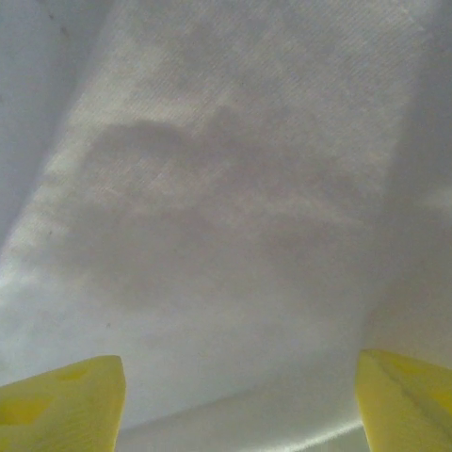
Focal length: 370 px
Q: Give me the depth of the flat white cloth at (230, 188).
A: Close to 9.1 centimeters.
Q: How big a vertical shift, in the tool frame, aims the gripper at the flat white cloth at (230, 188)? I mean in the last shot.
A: 4.2 centimeters up in the tool frame.
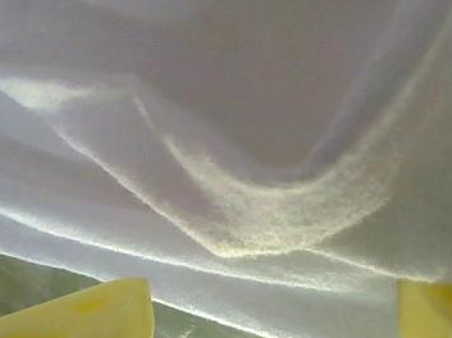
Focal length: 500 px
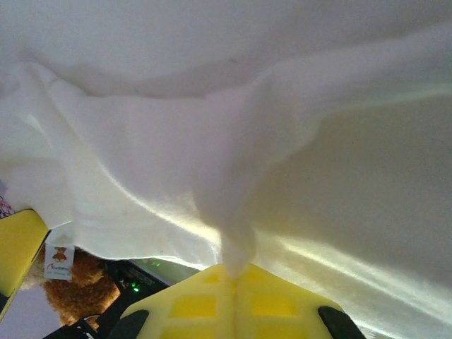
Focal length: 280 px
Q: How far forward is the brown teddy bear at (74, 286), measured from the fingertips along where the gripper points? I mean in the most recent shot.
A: 18.6 centimeters along the approach axis.
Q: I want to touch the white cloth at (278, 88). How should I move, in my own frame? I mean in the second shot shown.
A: Travel 0.0 centimeters right, 3.4 centimeters up and 1.9 centimeters forward.
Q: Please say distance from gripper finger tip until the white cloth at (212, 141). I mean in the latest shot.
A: Around 4.7 centimeters, I'd say.
